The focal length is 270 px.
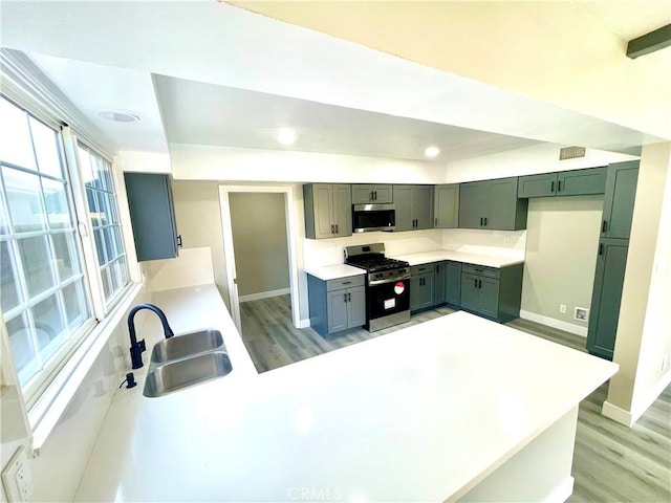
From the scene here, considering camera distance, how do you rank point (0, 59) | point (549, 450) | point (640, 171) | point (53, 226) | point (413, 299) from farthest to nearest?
point (413, 299), point (640, 171), point (549, 450), point (53, 226), point (0, 59)

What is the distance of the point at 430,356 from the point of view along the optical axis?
1.40 metres

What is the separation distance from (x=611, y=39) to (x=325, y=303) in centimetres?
308

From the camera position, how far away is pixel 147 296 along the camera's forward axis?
2584mm

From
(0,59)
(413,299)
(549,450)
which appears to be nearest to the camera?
(0,59)

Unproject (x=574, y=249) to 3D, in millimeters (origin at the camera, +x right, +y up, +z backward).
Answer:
(2986, 20, -3350)

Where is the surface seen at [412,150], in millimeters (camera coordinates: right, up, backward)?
(968, 1271, -3361)

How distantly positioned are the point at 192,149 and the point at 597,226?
460 cm

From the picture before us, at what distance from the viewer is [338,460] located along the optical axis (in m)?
0.85

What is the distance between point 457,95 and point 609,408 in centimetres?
279

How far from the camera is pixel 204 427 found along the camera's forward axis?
1046 mm

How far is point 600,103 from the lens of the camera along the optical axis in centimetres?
117

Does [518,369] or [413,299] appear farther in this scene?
[413,299]

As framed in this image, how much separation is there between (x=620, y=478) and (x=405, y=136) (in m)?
2.99

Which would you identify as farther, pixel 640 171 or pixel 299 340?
pixel 299 340

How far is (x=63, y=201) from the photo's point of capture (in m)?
1.28

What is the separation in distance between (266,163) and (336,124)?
1.12m

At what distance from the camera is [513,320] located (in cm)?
389

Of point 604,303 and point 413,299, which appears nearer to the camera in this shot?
point 604,303

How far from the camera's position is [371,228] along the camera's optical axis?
3.88 m

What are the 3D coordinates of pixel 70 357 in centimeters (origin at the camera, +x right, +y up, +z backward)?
(-103, -42, -105)

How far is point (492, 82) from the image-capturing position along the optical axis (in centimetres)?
86

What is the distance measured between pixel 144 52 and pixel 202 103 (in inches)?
52.0
